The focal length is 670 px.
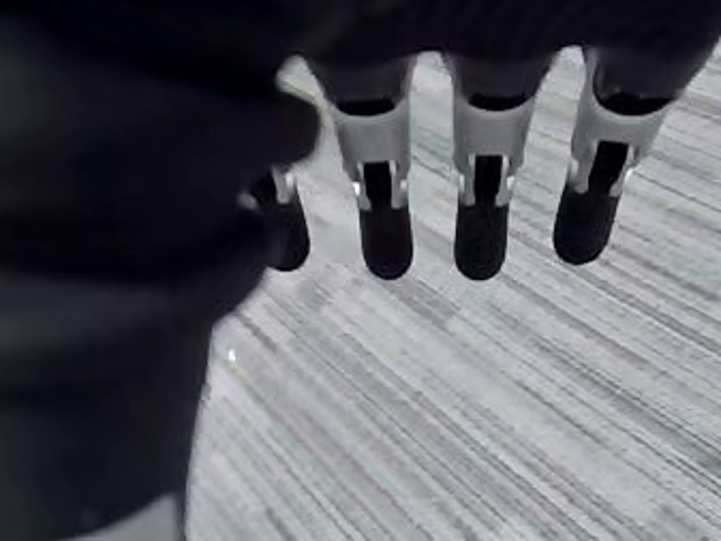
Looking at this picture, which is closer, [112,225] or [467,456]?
[112,225]

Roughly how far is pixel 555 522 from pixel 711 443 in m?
0.14

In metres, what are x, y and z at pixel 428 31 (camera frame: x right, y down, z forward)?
(0.008, -0.026, 0.082)

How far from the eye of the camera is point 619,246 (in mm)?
657

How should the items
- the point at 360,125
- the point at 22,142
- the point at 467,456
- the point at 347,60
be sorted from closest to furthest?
the point at 22,142 < the point at 347,60 < the point at 360,125 < the point at 467,456

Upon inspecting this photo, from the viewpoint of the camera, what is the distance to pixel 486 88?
0.470ft

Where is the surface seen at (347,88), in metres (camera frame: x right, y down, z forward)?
(-0.002, -0.036, 0.147)

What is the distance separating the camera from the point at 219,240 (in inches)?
2.80

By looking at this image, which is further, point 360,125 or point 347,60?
point 360,125

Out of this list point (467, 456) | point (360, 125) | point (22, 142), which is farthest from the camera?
point (467, 456)

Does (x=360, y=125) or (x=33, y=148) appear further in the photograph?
(x=360, y=125)

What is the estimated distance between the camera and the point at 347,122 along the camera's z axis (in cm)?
16.3

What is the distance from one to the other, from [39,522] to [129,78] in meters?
0.04

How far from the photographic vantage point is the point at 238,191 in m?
0.07

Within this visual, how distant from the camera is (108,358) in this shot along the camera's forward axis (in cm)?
6.7

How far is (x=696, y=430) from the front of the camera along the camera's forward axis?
0.51 m

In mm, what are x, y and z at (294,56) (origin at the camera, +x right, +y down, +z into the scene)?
(-6, -19, 69)

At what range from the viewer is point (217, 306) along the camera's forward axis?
0.241ft

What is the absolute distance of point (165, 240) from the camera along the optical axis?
0.07 metres

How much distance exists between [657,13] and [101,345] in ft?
0.23

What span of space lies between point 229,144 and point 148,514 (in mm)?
41

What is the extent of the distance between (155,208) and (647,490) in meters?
0.53
